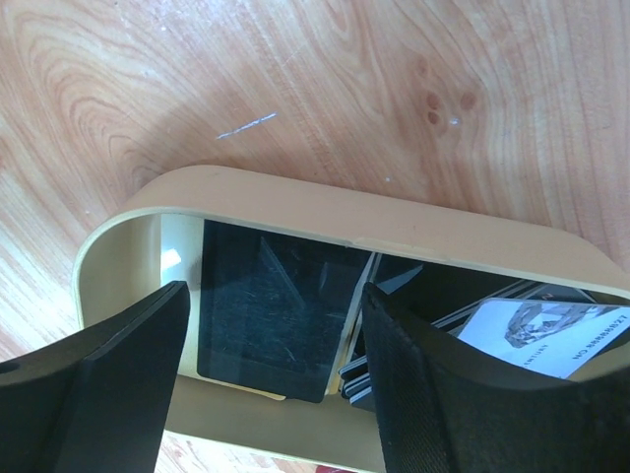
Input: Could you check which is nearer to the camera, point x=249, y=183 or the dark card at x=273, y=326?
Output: point x=249, y=183
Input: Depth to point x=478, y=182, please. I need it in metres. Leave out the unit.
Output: 0.150
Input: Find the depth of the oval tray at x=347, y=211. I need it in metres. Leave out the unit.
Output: 0.124
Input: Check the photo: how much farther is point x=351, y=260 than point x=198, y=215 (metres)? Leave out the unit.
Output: 0.027
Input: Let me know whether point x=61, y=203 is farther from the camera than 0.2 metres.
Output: no
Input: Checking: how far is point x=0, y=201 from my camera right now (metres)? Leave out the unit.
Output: 0.164
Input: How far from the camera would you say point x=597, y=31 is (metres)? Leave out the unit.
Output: 0.126
